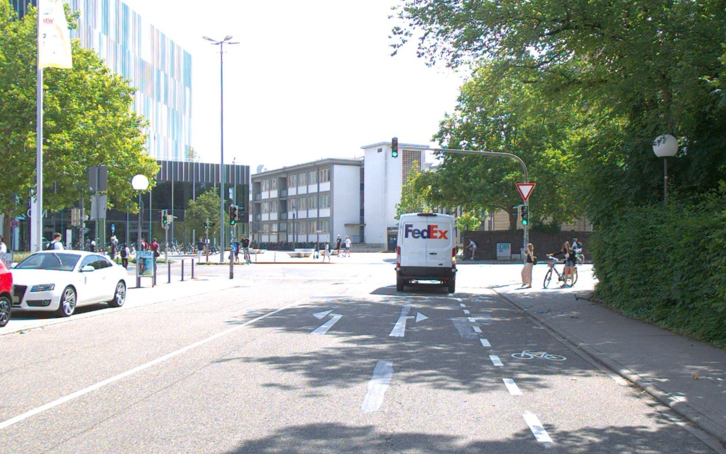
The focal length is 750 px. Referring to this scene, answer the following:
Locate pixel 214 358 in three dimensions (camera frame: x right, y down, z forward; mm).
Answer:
(-1996, 1689, 10247)

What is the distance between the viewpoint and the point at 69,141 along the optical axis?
102ft

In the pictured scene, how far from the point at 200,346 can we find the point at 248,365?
6.94ft

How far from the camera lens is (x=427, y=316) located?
16663 millimetres

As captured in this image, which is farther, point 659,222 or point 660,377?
point 659,222

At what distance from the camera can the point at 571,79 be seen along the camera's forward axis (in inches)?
1012

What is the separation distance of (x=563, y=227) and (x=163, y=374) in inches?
2872

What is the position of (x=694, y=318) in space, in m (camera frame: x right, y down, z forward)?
(5.83, 1.52, 12.96)

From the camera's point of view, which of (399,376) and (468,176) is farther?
(468,176)

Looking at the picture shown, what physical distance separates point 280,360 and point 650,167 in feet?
40.4

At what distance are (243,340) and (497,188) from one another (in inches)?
1963

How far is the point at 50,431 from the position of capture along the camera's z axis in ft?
20.7

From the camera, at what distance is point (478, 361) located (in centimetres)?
1010

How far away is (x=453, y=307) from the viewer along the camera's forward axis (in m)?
19.3

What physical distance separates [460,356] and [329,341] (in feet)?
8.05

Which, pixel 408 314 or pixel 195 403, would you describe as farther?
pixel 408 314

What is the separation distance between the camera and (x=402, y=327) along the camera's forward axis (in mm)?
14259

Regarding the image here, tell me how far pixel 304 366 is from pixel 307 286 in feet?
62.7

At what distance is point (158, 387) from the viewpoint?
8156 mm

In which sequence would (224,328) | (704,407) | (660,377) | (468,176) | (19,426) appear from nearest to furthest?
(19,426) < (704,407) < (660,377) < (224,328) < (468,176)

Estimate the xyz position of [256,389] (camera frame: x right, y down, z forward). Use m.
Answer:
(-1.13, 1.63, 7.97)

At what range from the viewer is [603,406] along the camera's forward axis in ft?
24.1

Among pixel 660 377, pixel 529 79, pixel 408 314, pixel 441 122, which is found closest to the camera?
pixel 660 377
